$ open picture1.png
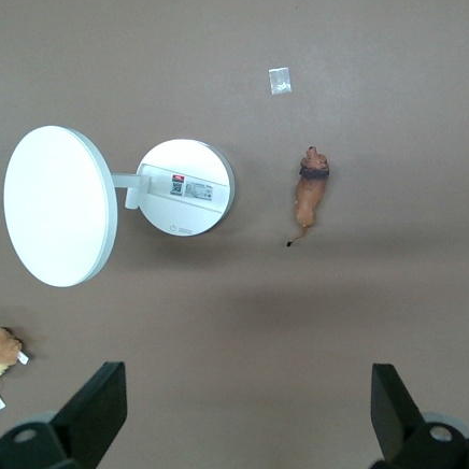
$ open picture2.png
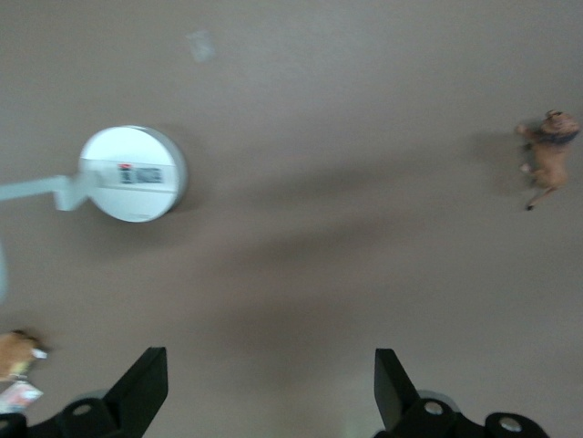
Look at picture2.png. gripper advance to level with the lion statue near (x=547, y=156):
277 millimeters
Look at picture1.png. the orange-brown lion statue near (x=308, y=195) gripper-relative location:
right: 46 millimeters, then up: 58 millimeters, then forward: 318 millimeters
